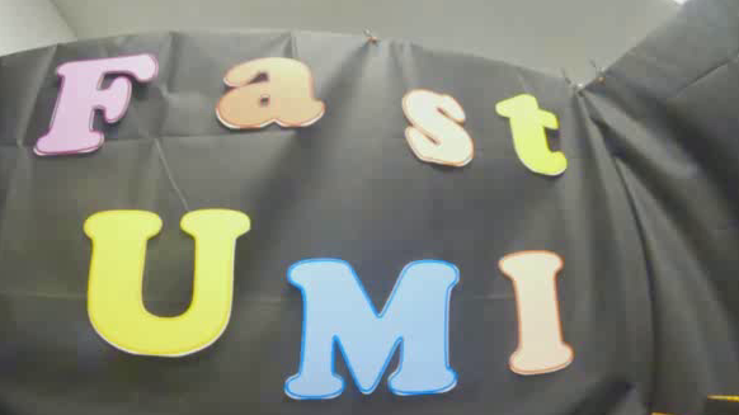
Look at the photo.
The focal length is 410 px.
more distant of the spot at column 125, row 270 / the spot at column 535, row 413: The spot at column 535, row 413
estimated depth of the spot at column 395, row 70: 41.8 inches
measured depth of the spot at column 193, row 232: 29.5 inches
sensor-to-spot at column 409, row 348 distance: 31.3 inches
